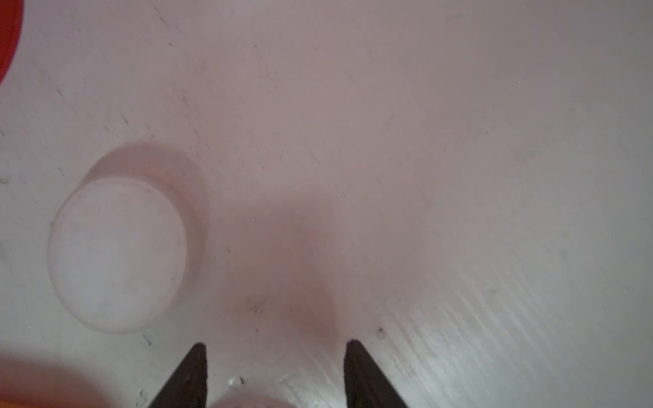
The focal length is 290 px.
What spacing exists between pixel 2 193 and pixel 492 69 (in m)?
0.207

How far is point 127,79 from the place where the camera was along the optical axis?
10.8 centimetres

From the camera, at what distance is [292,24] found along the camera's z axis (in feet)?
0.371

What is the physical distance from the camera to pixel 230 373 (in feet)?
0.362

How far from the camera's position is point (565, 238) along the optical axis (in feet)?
0.392

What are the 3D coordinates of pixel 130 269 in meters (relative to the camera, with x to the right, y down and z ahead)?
(-0.072, 0.023, 0.096)

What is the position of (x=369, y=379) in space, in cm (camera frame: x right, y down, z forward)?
(1.0, 4.2, 7.9)

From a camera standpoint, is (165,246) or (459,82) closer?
(165,246)

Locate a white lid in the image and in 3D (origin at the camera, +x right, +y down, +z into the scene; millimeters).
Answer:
[118, 253], at (-77, 17, 95)

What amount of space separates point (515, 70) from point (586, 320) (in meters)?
0.087

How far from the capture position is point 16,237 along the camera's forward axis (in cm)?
10.4

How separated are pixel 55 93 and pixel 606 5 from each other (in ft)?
0.716

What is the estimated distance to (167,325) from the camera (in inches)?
4.27

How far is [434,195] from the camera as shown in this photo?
116mm

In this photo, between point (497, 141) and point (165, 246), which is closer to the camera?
point (165, 246)

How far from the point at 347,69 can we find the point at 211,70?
0.055m

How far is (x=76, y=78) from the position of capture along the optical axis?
0.349 ft
